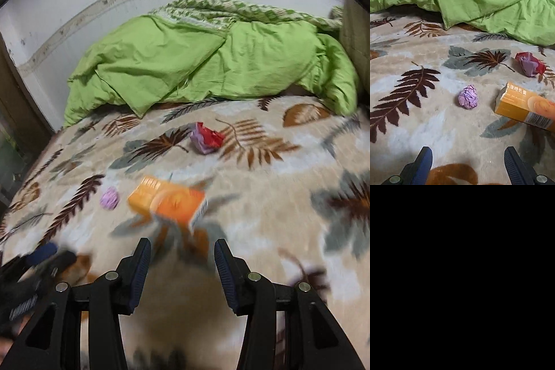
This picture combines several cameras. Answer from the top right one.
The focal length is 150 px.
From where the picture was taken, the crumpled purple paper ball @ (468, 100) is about 202 millimetres away.
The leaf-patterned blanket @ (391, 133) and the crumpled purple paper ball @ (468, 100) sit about 108 millimetres from each other.
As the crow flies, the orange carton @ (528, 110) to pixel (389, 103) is 195 millimetres.
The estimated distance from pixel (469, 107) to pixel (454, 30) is 290 millimetres.
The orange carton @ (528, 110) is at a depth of 199 millimetres.
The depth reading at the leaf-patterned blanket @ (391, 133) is 158 millimetres.
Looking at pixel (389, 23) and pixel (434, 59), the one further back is pixel (389, 23).
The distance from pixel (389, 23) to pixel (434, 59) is 252 millimetres.
